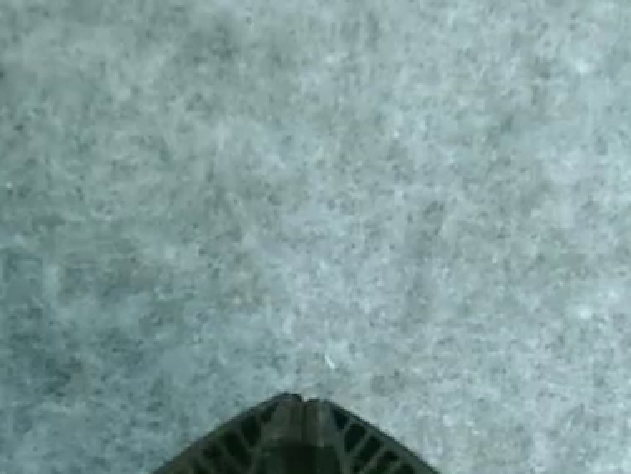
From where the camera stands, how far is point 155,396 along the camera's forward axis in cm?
13.3

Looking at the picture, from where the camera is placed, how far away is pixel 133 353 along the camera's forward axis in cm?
13.4

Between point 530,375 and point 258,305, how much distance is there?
2.08 inches

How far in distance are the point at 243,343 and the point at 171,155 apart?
3.7 cm

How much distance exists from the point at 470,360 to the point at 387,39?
0.207ft

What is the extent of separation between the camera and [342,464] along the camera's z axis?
0.339ft

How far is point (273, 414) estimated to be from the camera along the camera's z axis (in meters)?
0.12

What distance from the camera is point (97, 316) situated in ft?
0.44

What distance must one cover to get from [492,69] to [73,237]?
0.277 feet

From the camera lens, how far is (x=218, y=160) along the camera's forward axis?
0.14m

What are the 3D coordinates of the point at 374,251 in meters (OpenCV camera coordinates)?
(0.011, 0.003, 0.139)

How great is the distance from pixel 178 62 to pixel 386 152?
1.64 inches

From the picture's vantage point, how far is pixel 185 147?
0.14m

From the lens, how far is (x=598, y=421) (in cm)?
13.8

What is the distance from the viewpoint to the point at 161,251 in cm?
13.7

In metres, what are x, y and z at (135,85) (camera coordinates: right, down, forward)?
(-0.033, -0.027, 0.141)

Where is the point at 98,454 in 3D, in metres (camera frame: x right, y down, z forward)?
(-0.038, 0.038, 0.131)
